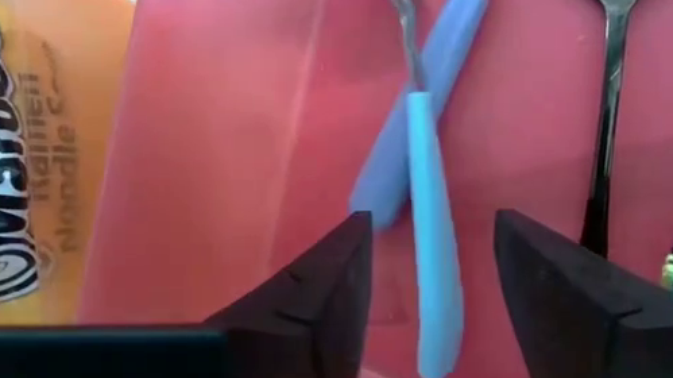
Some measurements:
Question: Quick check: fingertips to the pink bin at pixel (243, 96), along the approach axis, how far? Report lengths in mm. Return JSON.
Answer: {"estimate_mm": 86}

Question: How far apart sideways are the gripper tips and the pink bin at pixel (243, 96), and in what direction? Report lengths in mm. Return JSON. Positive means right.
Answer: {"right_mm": -78}

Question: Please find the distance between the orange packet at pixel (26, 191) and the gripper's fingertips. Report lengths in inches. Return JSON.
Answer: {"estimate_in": 4.4}

